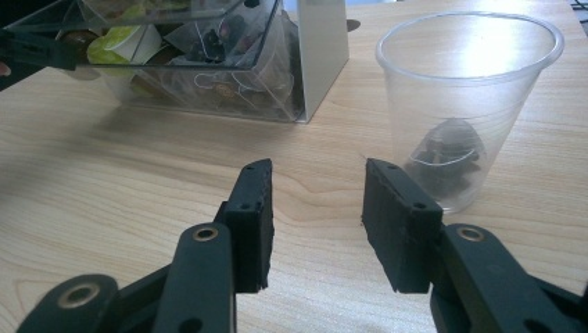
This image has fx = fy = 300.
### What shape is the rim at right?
Round

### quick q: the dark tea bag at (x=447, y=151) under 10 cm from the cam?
No.

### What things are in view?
There is a clear plastic cup with something dark inside, a clear bin of assorted small items, a wood-grain tabletop and a black gripper.

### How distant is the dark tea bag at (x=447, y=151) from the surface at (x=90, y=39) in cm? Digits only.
35.3

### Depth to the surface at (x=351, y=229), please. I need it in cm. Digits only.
18.3

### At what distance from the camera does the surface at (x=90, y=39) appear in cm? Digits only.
31.1

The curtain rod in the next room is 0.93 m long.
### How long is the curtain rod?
The curtain rod is 0.93 m long.

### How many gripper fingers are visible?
Two gripper fingers are visible.

